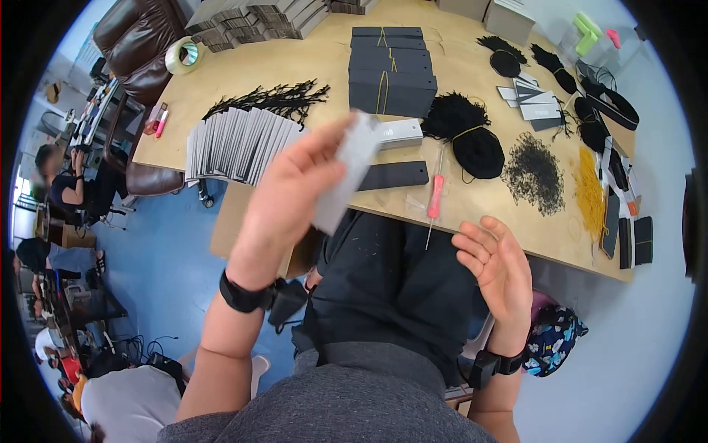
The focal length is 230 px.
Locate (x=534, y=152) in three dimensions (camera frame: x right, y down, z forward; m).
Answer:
(0.333, -0.139, 0.308)

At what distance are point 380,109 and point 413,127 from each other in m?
0.065

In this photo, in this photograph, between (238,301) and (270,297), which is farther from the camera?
(270,297)

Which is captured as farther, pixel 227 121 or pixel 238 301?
pixel 227 121

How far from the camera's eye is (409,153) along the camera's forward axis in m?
0.325

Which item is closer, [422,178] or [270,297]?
[270,297]

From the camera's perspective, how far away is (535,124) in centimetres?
31.0

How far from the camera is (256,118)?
0.326 meters

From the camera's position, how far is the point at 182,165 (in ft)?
1.168

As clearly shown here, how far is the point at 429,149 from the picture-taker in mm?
324

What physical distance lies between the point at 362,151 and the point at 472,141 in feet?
0.611

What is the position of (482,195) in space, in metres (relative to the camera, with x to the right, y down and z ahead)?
(0.196, -0.048, 0.307)

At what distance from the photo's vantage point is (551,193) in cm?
29.5

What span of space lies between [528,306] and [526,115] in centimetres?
35.7

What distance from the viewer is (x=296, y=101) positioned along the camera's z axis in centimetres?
34.7

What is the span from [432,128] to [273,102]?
0.283 m

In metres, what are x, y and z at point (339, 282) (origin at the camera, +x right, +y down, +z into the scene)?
(-0.032, 0.109, 0.436)

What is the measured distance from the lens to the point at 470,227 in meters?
0.253

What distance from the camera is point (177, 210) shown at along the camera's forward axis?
1.053 meters

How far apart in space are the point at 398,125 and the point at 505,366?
1.279 feet

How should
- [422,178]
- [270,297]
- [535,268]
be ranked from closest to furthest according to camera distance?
1. [270,297]
2. [422,178]
3. [535,268]

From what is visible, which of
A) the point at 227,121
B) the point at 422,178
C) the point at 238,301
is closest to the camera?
the point at 238,301

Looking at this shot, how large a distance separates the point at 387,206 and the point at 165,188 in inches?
38.61
